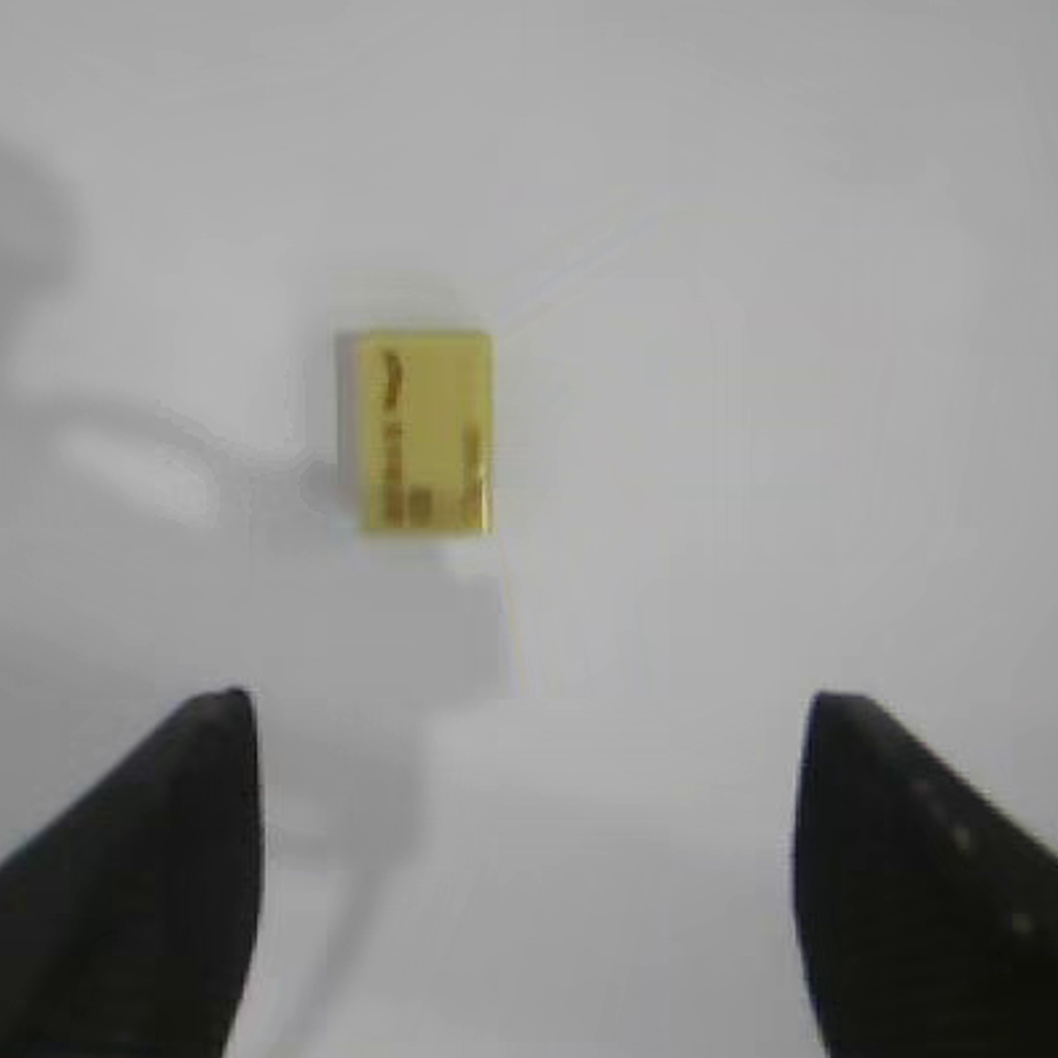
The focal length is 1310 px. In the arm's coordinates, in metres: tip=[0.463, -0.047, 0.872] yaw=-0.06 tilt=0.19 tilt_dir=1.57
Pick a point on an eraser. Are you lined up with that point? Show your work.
Eraser: pixel (421, 429)
Spot straight below the gripper: (525, 542)
Gap right in the picture ≈ -0.016 m
Gap up in the picture ≈ 0.021 m
Picture right, in the arm's axes = (cos(yaw), sin(yaw)) = (cos(-0.06), sin(-0.06)) = (0.998, -0.060)
Picture up, in the arm's axes = (-sin(yaw), cos(yaw)) = (0.060, 0.998)
Move = gap right × picture right + gap up × picture up = -0.016 × (0.998, -0.060) + 0.021 × (0.060, 0.998) = (-0.015, 0.022) m
Target = tip + move = (0.463, -0.047) + (-0.015, 0.022) = (0.448, -0.025) m
Length of the move = √((-0.015)² + 0.022²) = 0.027 m
Lined up (within 0.02 m)? 0.027 ≥ 0.02, so no
